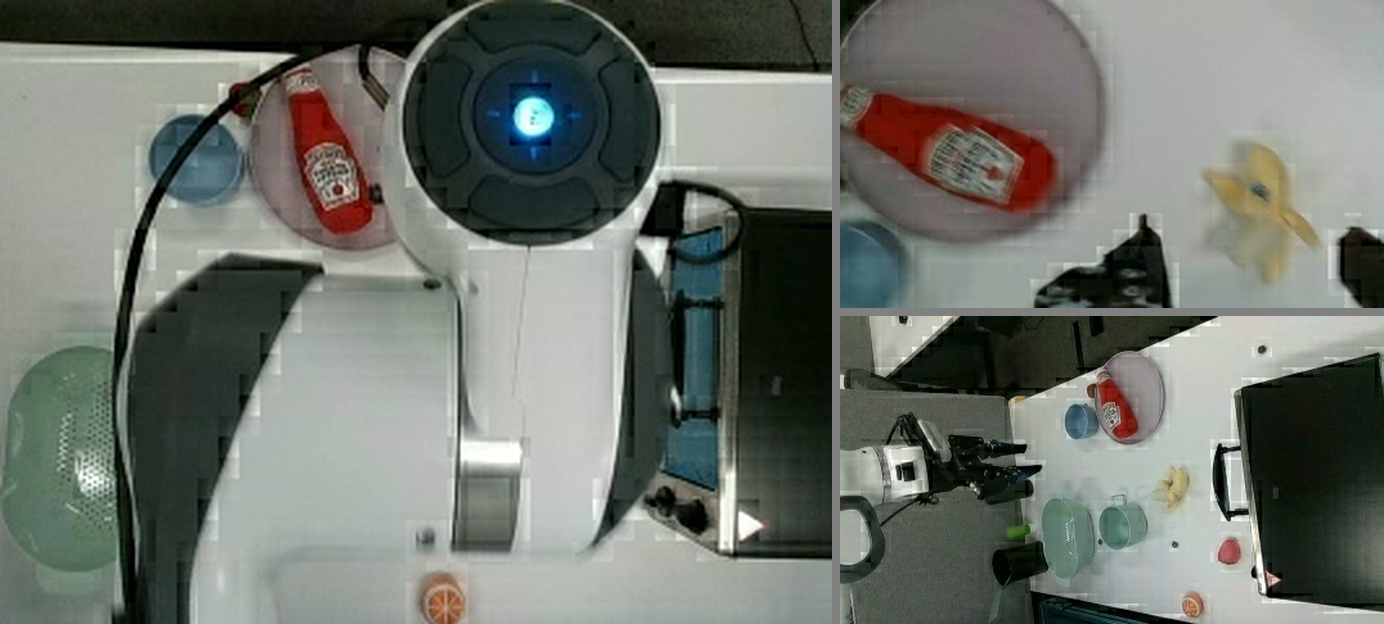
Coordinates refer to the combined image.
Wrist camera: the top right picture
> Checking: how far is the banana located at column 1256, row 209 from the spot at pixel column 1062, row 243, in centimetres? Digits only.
18
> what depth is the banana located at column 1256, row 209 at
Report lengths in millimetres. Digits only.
584
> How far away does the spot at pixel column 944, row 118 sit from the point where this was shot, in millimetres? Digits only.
560
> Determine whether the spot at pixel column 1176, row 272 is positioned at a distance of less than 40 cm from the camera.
nope
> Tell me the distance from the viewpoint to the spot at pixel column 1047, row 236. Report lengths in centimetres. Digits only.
59
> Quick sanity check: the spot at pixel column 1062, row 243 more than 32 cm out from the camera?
yep
